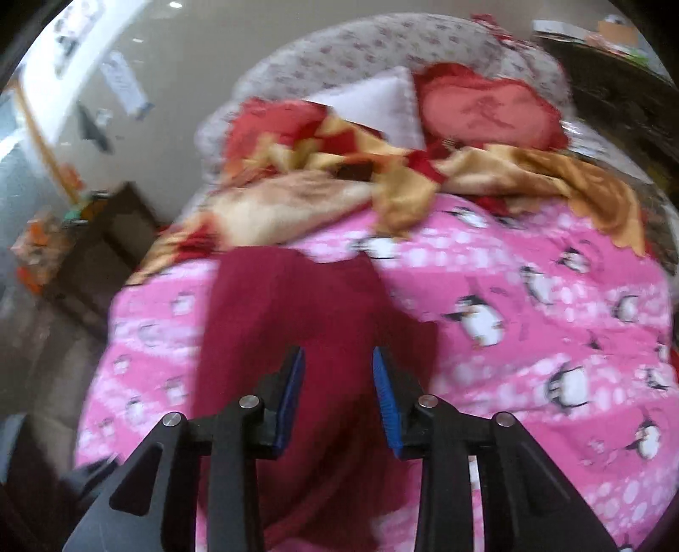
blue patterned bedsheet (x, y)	no blue patterned bedsheet visible
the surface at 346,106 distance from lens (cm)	56
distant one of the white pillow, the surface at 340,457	white pillow
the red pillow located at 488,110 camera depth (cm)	45
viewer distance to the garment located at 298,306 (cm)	17
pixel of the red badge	no red badge visible
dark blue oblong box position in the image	not in this picture
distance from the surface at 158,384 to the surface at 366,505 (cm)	36
